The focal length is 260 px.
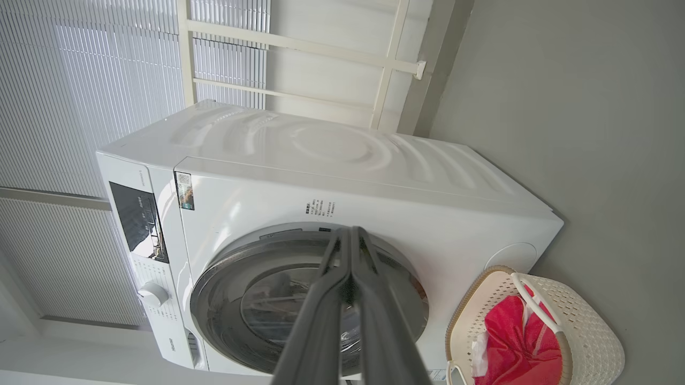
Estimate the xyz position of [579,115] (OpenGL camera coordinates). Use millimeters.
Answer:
(457, 145, -478)

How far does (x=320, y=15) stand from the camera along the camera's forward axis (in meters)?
1.058

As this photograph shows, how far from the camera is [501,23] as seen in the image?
75.6 cm

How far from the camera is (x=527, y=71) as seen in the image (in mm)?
634

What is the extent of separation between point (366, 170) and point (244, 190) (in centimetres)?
21.8

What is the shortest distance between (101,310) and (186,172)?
221.8cm

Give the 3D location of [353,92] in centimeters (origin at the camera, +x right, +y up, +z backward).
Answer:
(6.3, 44.6, -117.8)

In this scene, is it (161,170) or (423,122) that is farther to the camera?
(423,122)

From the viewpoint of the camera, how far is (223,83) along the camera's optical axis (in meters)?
1.093

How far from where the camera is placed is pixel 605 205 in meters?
0.412

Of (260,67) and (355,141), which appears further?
(260,67)

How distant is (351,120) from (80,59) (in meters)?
1.199

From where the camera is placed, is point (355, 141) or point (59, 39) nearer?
point (355, 141)

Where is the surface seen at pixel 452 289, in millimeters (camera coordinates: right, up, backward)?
(231, -200, -531)

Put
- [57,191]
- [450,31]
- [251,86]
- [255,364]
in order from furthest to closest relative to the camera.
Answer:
[57,191]
[251,86]
[450,31]
[255,364]

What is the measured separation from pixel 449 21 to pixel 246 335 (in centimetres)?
120.3

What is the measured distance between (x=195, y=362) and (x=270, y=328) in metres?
0.257

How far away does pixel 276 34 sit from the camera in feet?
3.550

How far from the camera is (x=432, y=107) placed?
1.077 meters

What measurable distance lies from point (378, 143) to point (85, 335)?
2.558m

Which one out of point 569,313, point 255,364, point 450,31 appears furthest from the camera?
point 450,31

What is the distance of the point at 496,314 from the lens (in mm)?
493

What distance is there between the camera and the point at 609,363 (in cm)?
31.5
